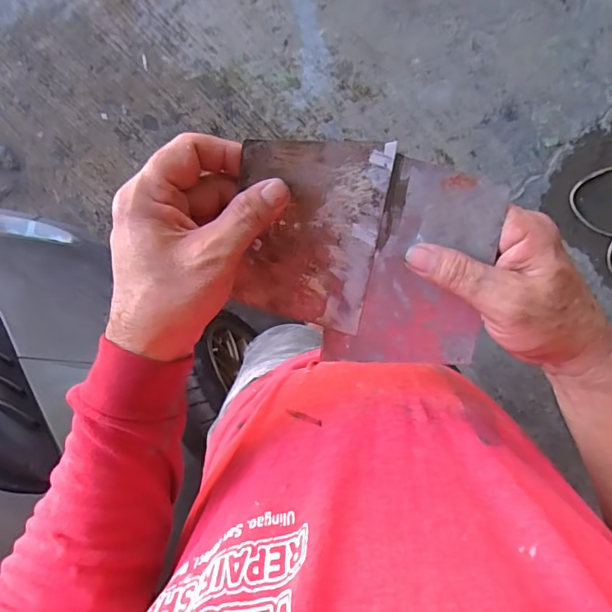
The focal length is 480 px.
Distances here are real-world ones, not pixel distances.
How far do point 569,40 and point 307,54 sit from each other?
0.64 meters

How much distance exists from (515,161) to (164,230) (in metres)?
1.19

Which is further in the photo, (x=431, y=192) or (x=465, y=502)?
(x=431, y=192)

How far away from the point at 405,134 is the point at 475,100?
190mm

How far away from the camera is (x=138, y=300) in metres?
0.26

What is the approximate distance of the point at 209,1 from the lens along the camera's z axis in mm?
1161

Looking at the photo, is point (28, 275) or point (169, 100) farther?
point (169, 100)

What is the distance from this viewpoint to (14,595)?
0.28 meters

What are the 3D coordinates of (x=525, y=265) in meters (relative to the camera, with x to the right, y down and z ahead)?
(0.126, -0.023, 0.273)

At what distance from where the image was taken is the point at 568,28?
115.4cm

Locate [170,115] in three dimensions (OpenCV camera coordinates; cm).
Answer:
(-34.7, -48.9, 121.8)

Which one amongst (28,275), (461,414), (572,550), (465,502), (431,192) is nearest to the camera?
(572,550)

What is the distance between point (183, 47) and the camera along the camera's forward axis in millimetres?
1188

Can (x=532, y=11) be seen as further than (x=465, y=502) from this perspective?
Yes

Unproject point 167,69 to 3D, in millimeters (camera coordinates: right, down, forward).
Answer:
(-349, -593, 1195)

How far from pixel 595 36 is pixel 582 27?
4.2 centimetres

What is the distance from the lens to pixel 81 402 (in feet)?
0.90

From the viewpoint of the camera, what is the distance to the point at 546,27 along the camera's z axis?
3.776 feet

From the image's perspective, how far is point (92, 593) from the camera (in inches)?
11.10

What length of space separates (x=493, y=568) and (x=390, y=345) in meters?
0.14

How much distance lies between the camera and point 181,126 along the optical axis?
122.1 cm

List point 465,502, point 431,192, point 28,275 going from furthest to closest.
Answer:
point 28,275 > point 431,192 > point 465,502

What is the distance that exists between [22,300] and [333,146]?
62.9cm
